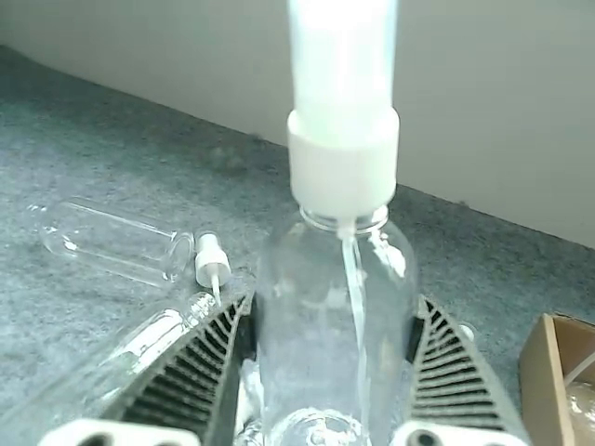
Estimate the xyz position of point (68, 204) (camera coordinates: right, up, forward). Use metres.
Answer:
(-0.194, 0.015, 0.340)

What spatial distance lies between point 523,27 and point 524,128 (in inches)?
3.44

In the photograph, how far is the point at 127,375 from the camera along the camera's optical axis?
0.224m

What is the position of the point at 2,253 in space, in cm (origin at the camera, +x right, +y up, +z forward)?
(-20.6, -2.0, 28.3)

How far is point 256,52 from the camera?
45.7 cm

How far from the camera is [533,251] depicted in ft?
1.287

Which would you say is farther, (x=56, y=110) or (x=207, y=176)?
(x=56, y=110)

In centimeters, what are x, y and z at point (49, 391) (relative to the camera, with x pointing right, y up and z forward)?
(-12.9, -8.4, 21.0)

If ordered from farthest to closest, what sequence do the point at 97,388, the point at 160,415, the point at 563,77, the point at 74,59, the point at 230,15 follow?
the point at 74,59 > the point at 230,15 > the point at 563,77 > the point at 97,388 > the point at 160,415

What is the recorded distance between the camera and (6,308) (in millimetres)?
247

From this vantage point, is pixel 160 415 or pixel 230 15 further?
pixel 230 15

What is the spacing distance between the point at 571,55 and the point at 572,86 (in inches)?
1.04

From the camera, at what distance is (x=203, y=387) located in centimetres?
9.1

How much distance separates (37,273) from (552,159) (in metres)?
0.431

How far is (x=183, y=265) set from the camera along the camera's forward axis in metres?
0.302

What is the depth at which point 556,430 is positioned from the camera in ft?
0.645

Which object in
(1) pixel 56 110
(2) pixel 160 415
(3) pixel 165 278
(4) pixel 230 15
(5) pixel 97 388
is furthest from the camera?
(1) pixel 56 110

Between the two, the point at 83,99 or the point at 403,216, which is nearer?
the point at 403,216

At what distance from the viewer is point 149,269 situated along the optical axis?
0.960 feet

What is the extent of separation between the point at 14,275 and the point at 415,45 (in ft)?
1.218

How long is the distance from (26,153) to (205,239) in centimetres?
22.8

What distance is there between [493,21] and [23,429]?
42.9 cm

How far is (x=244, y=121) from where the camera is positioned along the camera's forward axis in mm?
503
